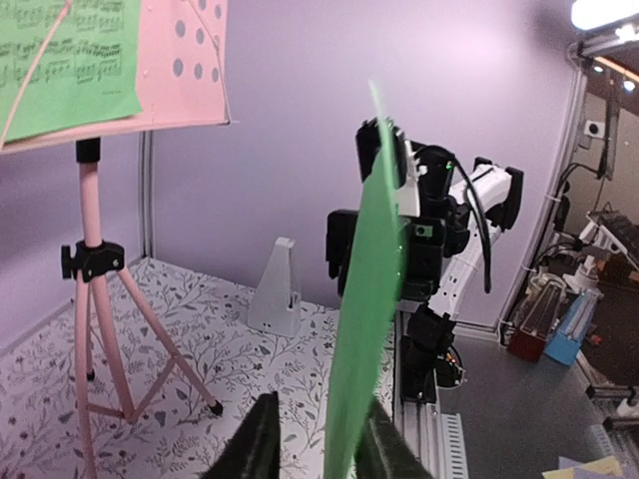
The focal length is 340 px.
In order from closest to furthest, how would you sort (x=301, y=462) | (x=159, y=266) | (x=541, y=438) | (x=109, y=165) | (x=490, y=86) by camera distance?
1. (x=301, y=462)
2. (x=541, y=438)
3. (x=490, y=86)
4. (x=109, y=165)
5. (x=159, y=266)

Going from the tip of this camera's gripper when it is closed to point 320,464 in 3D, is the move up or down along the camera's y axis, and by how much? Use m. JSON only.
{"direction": "down", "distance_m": 0.284}

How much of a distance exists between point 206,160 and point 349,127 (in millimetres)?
370

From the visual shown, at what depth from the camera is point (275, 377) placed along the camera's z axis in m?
0.58

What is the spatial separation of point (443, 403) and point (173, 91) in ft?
2.15

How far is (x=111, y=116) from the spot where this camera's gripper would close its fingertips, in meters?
0.26

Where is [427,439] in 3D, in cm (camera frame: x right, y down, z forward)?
(18.4, 33.8, 47.3)

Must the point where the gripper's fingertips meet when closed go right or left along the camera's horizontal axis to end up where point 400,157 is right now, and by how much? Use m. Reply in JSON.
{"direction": "right", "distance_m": 0.062}

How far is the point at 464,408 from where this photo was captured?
0.55m

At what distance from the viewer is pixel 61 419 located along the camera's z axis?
1.219 ft

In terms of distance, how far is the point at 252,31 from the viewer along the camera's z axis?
2.282 ft

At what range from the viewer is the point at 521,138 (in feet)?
2.15

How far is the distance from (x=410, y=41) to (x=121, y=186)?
784 millimetres

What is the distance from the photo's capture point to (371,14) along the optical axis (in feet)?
2.08

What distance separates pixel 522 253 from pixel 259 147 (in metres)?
0.70

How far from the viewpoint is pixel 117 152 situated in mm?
734

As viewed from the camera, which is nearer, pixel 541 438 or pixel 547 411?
pixel 541 438

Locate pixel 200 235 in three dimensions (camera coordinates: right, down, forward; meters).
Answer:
(-0.318, 0.000, 0.895)

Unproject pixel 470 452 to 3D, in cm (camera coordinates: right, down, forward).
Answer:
(25.8, 36.4, 44.9)

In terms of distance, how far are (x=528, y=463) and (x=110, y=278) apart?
39.32 inches

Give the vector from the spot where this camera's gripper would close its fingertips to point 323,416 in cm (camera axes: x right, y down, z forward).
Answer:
(1.2, 24.9, 41.5)

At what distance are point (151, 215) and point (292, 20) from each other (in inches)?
25.60

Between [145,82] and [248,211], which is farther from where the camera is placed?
[248,211]

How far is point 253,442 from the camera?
0.07 meters

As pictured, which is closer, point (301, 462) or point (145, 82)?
point (145, 82)

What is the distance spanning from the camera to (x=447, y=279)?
0.57m

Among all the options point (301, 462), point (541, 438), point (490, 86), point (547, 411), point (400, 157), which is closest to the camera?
point (400, 157)
